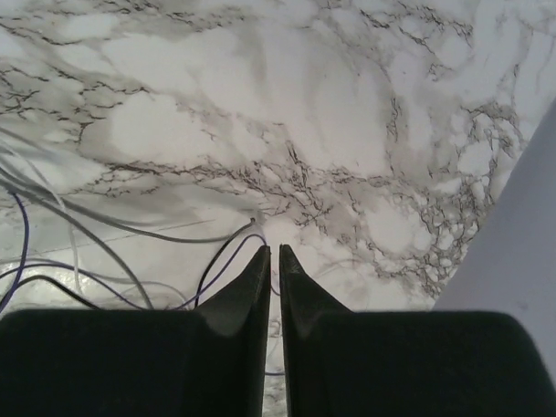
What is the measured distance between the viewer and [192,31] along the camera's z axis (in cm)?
21.6

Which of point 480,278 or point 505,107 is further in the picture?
point 480,278

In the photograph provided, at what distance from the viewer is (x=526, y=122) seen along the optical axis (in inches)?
15.76

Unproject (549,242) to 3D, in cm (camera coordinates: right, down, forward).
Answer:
(34.5, 4.3, 44.8)

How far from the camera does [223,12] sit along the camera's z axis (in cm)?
22.0

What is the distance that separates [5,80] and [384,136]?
0.268 metres

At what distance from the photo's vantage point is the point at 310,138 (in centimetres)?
28.1

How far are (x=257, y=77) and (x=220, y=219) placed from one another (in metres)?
0.106

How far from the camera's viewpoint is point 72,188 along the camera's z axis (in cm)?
21.9

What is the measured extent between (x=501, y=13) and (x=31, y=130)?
38.7 centimetres

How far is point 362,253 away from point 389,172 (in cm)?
8.4

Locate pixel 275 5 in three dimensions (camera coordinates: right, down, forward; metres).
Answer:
(-0.002, -0.132, 0.232)

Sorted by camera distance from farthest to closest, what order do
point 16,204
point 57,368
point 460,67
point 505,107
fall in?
point 505,107
point 460,67
point 16,204
point 57,368

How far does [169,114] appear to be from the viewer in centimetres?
22.8

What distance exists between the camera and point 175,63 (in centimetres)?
21.9

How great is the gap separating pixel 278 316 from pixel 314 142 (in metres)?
0.164

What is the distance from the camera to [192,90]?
0.229m

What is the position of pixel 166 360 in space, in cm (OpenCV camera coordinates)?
(-1.0, 1.3, 3.1)

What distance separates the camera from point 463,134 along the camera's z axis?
1.181ft

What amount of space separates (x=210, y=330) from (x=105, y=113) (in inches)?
8.17

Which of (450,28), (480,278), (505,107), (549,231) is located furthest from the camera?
(480,278)

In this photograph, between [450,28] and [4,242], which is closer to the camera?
[4,242]
